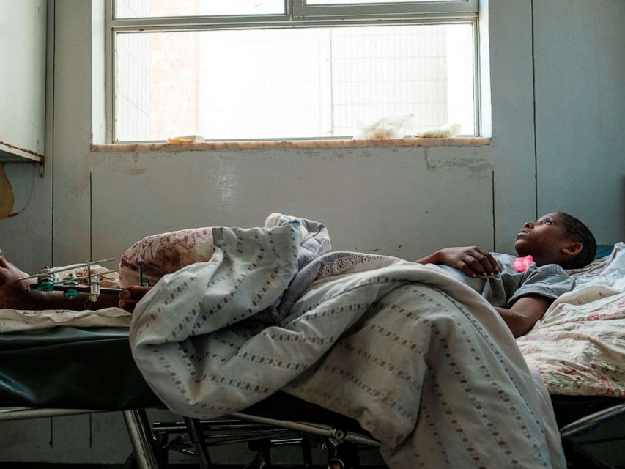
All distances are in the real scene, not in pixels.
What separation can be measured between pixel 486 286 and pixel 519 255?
0.38m

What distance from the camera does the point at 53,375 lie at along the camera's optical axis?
0.76 m

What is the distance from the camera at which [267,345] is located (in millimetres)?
720

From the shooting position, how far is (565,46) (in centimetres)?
191

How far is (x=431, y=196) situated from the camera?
1876 mm

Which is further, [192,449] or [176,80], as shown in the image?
[176,80]

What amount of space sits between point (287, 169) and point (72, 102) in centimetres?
87

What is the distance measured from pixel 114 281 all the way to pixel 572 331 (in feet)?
3.74

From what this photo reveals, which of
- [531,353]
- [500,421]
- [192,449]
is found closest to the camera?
[500,421]

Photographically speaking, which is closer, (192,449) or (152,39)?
(192,449)

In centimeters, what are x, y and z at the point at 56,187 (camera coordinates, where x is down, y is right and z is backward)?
(-18, -97, -188)

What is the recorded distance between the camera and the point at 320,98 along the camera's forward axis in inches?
83.1

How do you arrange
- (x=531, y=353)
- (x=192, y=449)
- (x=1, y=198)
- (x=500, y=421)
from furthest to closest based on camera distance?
(x=1, y=198) > (x=192, y=449) > (x=531, y=353) > (x=500, y=421)

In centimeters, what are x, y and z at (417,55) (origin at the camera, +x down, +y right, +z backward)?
(-75, 44, -211)

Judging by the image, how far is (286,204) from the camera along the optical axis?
187cm

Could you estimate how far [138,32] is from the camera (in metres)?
2.10

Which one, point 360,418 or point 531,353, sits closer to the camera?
point 360,418

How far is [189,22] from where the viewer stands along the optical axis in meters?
2.08

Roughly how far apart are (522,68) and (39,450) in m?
2.28

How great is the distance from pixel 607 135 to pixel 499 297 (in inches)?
36.9

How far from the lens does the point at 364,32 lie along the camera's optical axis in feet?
6.89

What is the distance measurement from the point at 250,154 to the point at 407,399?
1.35 m

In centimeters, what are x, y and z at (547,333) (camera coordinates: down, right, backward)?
(21, 50, -108)
